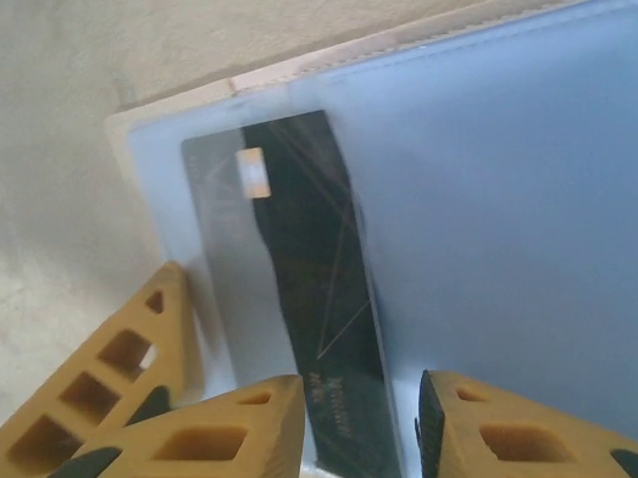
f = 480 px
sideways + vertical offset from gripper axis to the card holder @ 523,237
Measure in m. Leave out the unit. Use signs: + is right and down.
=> [0.028, -0.032]
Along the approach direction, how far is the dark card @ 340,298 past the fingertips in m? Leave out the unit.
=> 0.024
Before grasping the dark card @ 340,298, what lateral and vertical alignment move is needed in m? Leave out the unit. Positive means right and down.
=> [-0.006, -0.006]
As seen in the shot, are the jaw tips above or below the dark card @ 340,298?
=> below
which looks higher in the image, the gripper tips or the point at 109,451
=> the gripper tips
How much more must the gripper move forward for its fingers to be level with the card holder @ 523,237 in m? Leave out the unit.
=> 0.006
